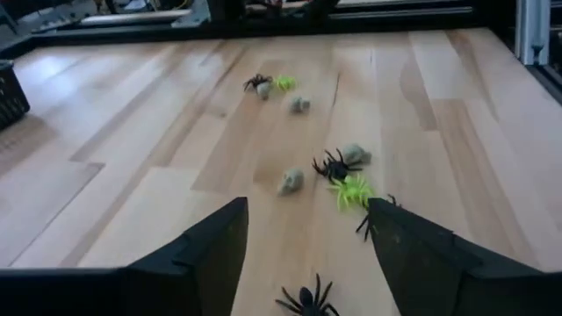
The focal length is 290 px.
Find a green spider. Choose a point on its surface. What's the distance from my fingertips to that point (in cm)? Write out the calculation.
Where the fingertips would meet: at (309, 210), depth ~ 11.0 cm
Green spider: at (354, 190), depth ~ 18.2 cm
Ahead = object depth - fingertip depth = 18.2 - 11.0 = 7.2 cm
Right of the fingertips ~ 3.5 cm
Down from the fingertips ~ 0.0 cm
Straight-line distance = sqrt(ahead**2 + right**2 + down**2) = sqrt(7.2**2 + 3.5**2 + 0.0**2) = 8.0 cm
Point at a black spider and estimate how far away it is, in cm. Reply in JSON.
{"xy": [336, 168], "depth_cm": 19.8}
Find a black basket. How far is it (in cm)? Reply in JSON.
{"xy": [14, 105], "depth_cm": 30.0}
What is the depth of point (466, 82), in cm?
26.6
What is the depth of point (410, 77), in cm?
28.5
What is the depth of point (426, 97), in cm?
25.5
